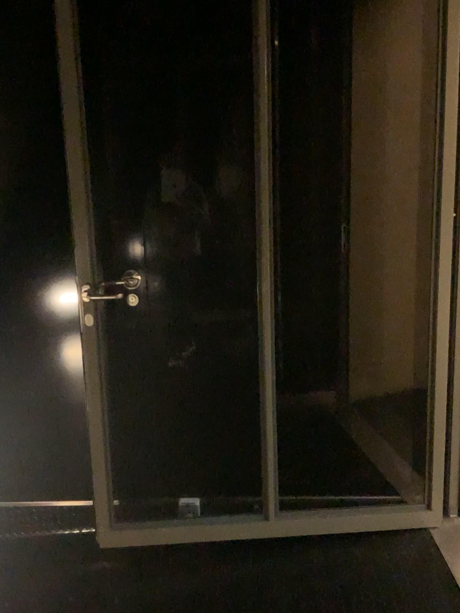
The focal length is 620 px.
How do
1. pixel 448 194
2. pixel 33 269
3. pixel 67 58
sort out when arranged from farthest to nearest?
pixel 33 269
pixel 448 194
pixel 67 58

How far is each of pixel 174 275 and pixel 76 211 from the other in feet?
1.56

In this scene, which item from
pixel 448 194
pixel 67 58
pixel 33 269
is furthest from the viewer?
pixel 33 269

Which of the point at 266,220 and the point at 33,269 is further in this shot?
the point at 33,269

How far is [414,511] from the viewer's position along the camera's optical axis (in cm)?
259

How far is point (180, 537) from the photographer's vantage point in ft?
8.21

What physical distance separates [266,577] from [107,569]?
2.04 ft

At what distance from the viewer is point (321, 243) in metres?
2.42

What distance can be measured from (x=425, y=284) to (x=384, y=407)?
557 mm

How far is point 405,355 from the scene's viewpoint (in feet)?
8.20

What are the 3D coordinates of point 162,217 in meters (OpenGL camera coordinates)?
(-0.26, 0.35, -2.39)

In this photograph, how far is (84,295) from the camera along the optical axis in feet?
7.41

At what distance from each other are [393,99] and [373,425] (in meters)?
1.30

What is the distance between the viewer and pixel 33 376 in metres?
2.58

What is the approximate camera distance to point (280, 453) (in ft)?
8.64

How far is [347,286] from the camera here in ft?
8.07

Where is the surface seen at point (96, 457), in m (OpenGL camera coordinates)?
(-0.52, -0.59, -2.41)

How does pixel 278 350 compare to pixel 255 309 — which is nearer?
pixel 255 309

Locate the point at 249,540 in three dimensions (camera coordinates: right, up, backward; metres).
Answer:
(0.08, -0.94, -2.52)

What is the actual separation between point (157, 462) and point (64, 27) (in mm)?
1765

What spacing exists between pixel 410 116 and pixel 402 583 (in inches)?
66.0

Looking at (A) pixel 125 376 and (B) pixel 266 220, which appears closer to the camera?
(B) pixel 266 220

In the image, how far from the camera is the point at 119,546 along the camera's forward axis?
251 centimetres
